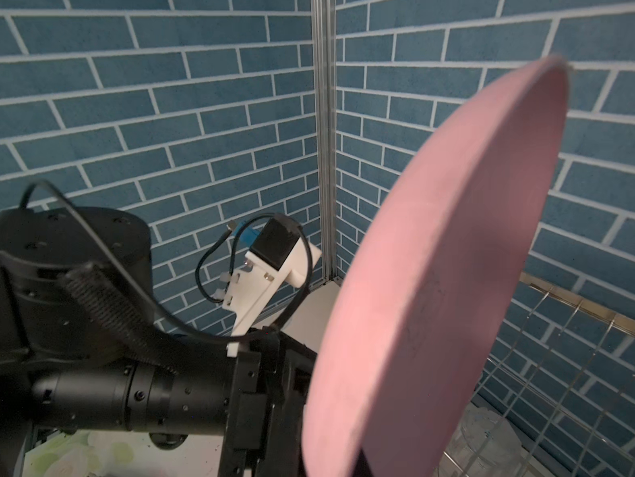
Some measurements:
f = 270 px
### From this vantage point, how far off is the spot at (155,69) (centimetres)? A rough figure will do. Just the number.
42

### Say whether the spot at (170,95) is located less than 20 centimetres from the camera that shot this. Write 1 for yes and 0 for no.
0

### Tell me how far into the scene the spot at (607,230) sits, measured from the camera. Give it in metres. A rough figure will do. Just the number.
0.31

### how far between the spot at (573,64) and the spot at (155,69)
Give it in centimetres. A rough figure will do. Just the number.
53

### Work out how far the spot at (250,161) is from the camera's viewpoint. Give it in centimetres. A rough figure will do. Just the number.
57

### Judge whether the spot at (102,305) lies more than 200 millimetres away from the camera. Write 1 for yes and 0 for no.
0

